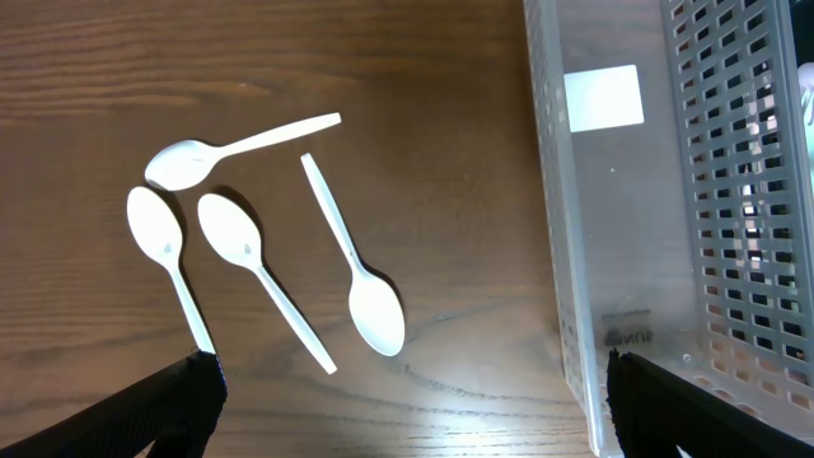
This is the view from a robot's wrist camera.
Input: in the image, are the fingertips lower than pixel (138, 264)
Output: yes
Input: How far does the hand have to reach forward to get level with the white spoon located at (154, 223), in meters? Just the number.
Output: 0.224
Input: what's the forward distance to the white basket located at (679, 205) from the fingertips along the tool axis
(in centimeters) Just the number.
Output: 21.4
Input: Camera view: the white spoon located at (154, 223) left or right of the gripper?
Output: left
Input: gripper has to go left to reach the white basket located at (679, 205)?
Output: no
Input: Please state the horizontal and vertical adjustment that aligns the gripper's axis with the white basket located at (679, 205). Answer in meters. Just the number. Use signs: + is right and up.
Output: 0.203, -0.047
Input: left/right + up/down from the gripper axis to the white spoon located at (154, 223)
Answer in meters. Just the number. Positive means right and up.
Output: -0.203, -0.067
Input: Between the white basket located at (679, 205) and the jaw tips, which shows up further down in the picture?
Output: the jaw tips
